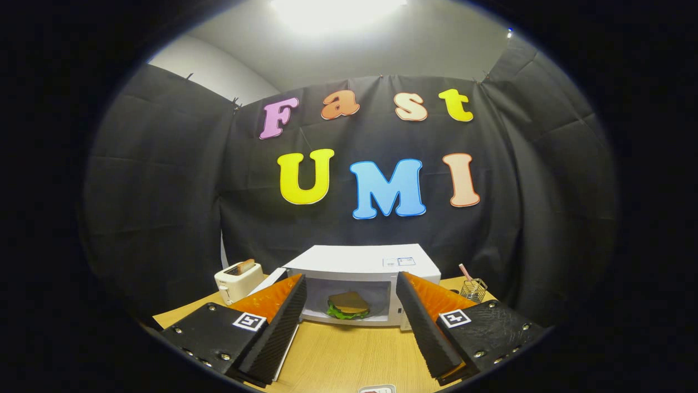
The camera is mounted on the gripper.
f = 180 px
Okay, pixel <235, 198> versus the open microwave at <374, 258>: which one's closer to the camera? Tell me briefly.
Going with the open microwave at <374, 258>.

Which is farther out, pixel <356, 83> or pixel <195, 186>? Tell me briefly.
pixel <356, 83>

What's the z-distance of pixel <246, 121> from the camera? Tell me briefly.
103.5 cm, roughly.

Between pixel <294, 260> and pixel <483, 166>, what's closest to the camera? Tell me briefly.
Closer: pixel <294, 260>

Depth of pixel <244, 282> from the viewer? Answer in a sentence.
The depth is 49.2 cm.

Distance from pixel <244, 282> to the open microwave at <374, 258>? Tell me briefly.
Approximately 46.2 cm.

